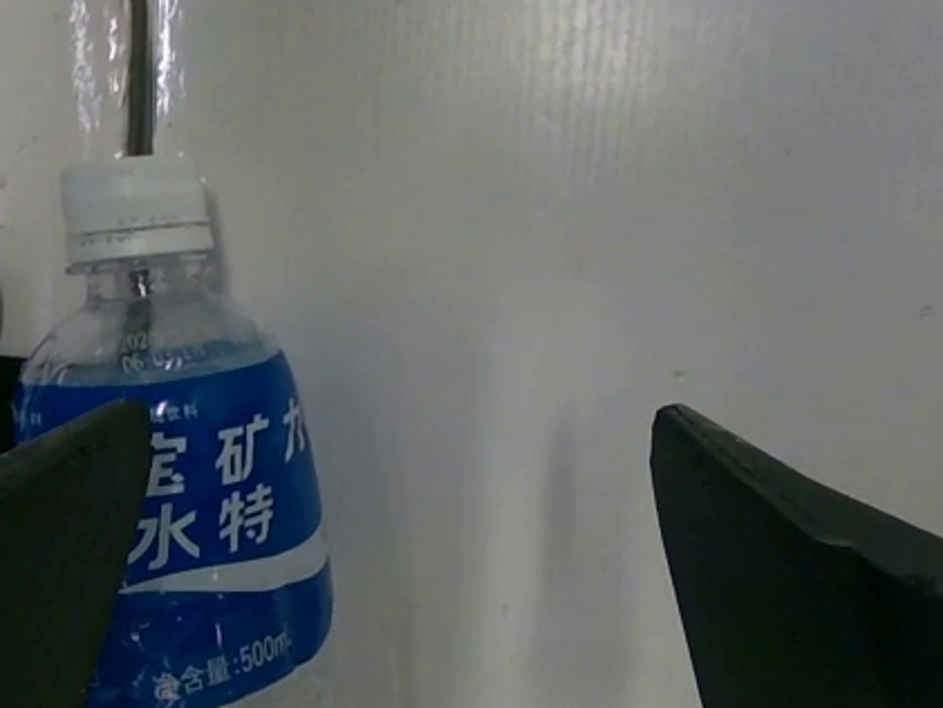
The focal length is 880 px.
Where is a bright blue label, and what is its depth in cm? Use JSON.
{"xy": [222, 606], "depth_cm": 17.3}
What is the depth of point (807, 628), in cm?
8.7
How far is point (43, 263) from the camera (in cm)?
22.0
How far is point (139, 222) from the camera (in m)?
0.192
